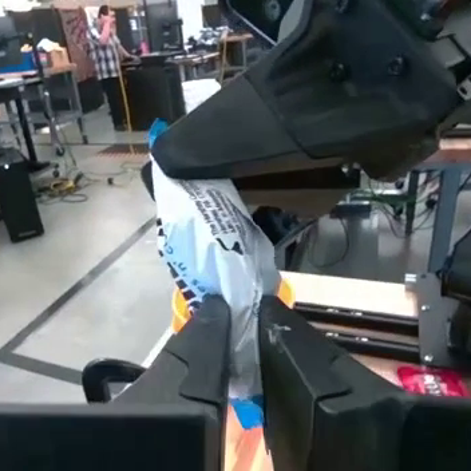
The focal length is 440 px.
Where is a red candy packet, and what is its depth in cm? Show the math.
Location: (423, 380)
Edge pixels: (399, 378), (463, 384)
Span in the image = sqrt((463 - 399)^2 + (384 - 378)^2) = 64 px
Real span: about 7.1 cm
Distance from the camera = focal length * real span / span in the image = 440 * 7.1 / 64 = 48.8 cm
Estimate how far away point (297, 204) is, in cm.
15.2
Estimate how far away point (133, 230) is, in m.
3.205
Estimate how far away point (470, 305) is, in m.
0.493
